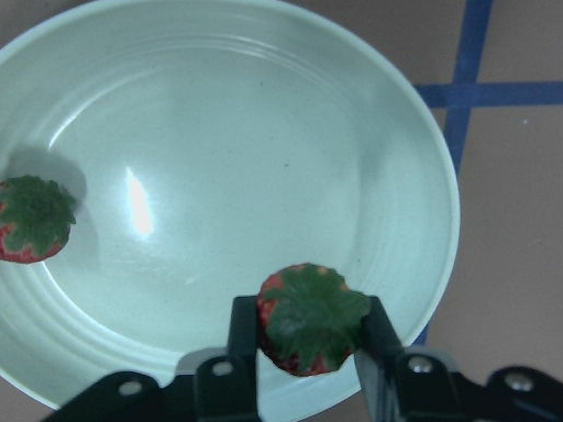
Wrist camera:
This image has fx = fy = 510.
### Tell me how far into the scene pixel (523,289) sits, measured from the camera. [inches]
10.1 inches.

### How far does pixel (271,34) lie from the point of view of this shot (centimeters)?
16.1 centimeters.

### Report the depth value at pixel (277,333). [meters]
0.138 meters.

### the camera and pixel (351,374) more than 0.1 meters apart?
Yes.

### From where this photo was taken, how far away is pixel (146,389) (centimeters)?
10.6 centimeters.

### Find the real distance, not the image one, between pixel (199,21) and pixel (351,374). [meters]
0.167 meters.

